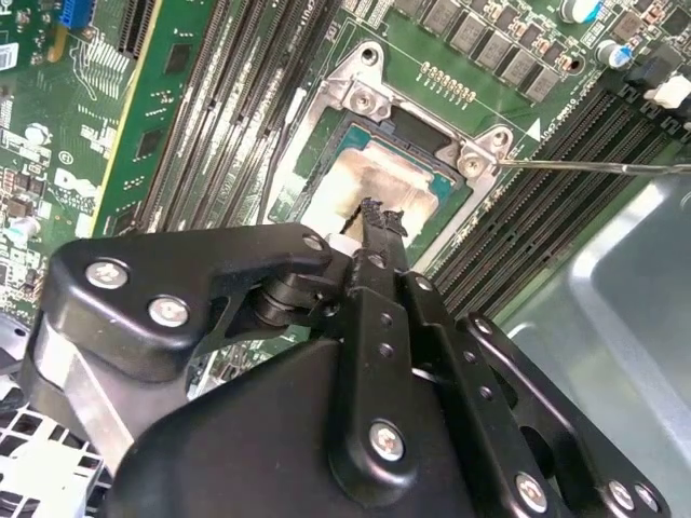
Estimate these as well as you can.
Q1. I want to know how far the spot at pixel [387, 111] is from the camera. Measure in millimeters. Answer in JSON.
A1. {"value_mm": 149}

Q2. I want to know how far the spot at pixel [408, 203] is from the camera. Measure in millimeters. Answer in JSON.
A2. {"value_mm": 163}

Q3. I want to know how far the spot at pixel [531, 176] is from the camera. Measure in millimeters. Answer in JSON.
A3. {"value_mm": 163}

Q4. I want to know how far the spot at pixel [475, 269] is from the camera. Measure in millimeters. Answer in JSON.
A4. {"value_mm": 186}

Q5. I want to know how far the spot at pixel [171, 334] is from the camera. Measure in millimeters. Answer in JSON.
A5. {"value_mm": 65}

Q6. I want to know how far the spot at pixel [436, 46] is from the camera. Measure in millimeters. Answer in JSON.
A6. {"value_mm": 139}

